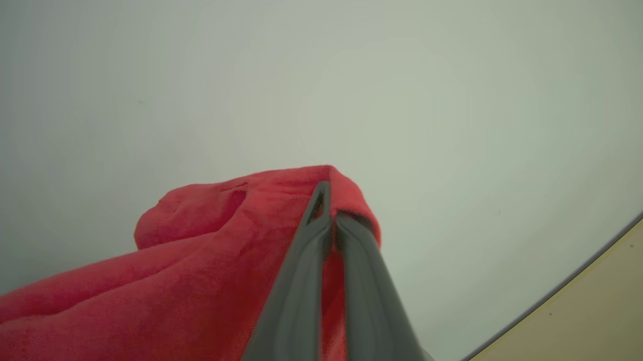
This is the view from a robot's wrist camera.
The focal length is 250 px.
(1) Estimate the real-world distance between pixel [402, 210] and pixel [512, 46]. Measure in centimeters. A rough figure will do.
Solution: 29 cm
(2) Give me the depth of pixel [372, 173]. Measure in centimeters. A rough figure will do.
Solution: 40 cm
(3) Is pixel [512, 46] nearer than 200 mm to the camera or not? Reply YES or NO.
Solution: NO
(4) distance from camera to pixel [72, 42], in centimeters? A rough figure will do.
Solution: 25 cm
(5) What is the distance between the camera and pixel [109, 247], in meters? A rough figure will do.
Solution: 0.39 m
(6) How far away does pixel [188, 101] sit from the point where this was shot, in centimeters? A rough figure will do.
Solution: 30 cm
